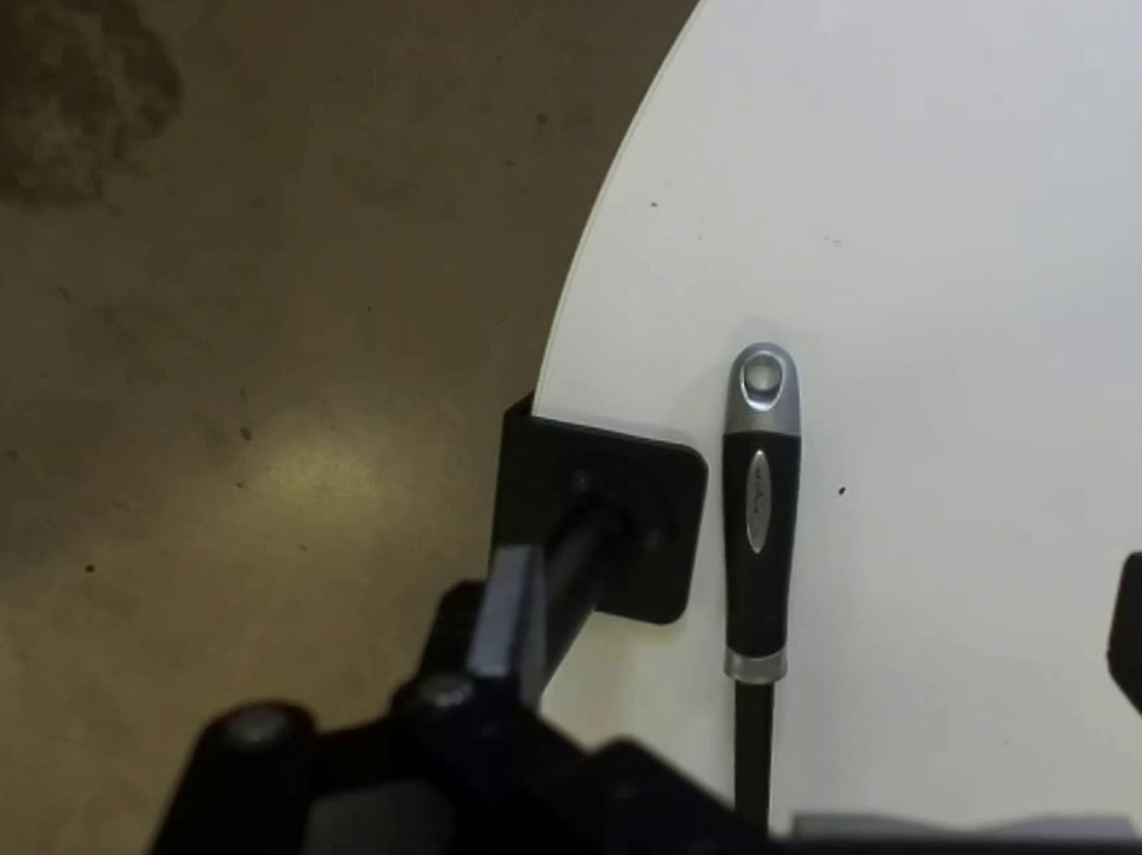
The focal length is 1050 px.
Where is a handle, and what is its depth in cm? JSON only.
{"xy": [763, 379], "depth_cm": 39.3}
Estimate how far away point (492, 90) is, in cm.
113.5
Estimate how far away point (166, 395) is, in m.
1.302
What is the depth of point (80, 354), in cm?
131.2
